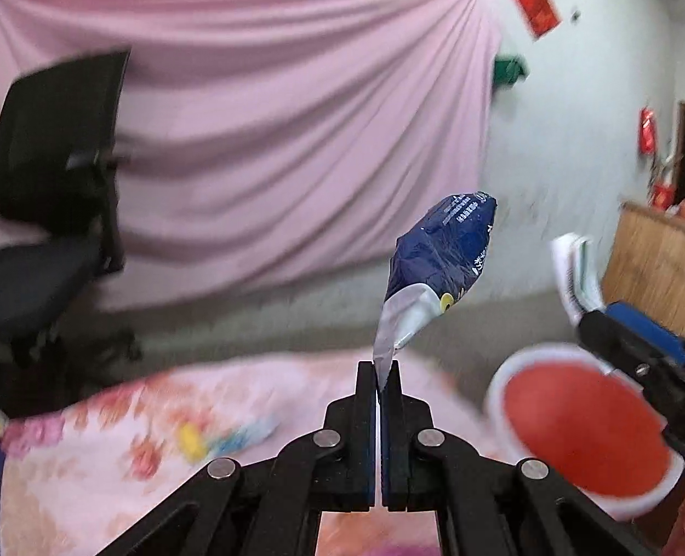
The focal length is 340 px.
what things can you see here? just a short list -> office chair, pink sheet, wrappers, floral cloth, red and white tub, gripper
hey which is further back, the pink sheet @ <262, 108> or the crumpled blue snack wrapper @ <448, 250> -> Probably the pink sheet.
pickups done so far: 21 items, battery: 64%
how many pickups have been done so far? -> 21 items have been picked up so far.
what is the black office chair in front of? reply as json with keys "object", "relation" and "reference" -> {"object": "black office chair", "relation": "in front of", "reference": "pink sheet"}
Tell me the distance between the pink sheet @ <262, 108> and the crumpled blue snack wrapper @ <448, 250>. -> Estimated: 90 cm.
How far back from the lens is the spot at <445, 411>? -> 28 cm.
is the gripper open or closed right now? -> closed
